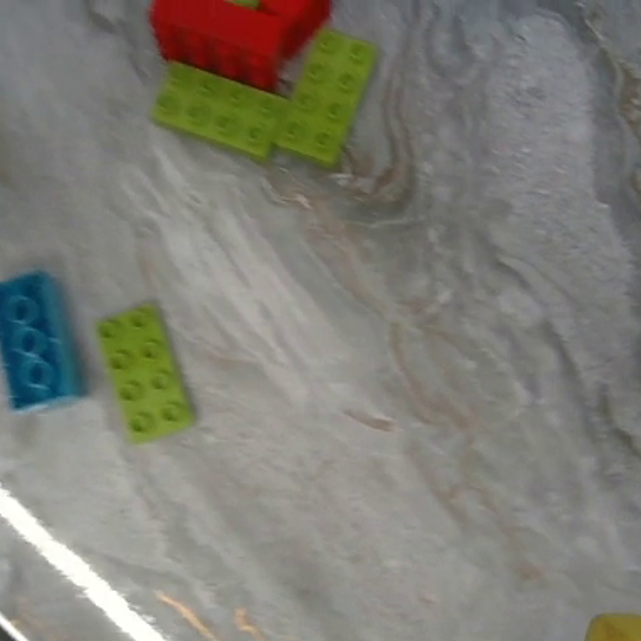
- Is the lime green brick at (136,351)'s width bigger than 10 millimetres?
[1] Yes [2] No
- 1
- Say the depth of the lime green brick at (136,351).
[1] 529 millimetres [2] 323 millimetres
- 2
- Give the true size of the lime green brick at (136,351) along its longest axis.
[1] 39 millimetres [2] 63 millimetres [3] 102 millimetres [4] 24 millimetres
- 2
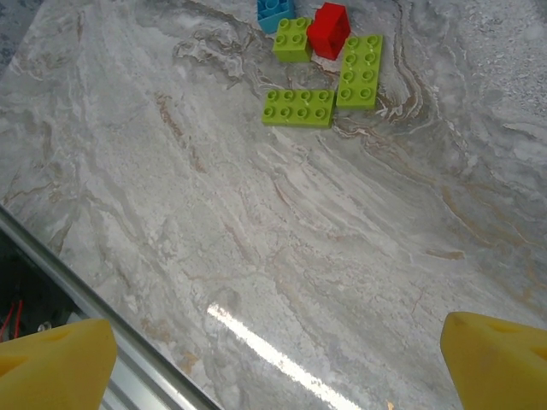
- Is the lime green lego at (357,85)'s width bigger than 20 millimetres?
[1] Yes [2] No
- 1
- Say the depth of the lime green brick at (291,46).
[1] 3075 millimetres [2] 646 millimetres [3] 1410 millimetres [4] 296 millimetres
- 4
